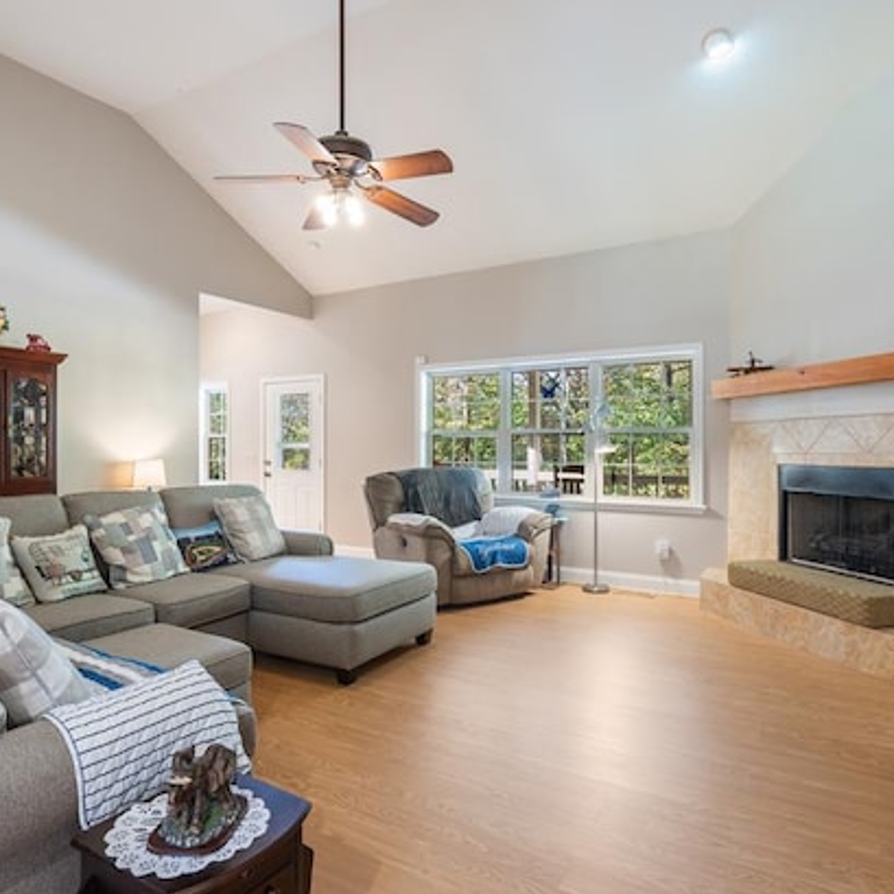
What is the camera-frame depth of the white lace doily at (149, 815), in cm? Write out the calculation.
Opposite edges: (103, 840), (268, 826)
Physical size across the line of sight ≈ 31.0 cm
Apparent size = sqrt((268 - 103)^2 + (840 - 826)^2) = 166 px
Focal length ≈ 640 px
Distance = focal length * physical size / apparent size = 640 * 31.0 / 166 = 119.5 cm
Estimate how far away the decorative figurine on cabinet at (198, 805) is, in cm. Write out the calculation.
Opposite edges: (205, 743), (204, 852)
Physical size across the line of sight ≈ 20.9 cm
Apparent size = sqrt((205 - 204)^2 + (852 - 743)^2) = 109 px
Distance = focal length * physical size / apparent size = 640 * 20.9 / 109 = 122.7 cm
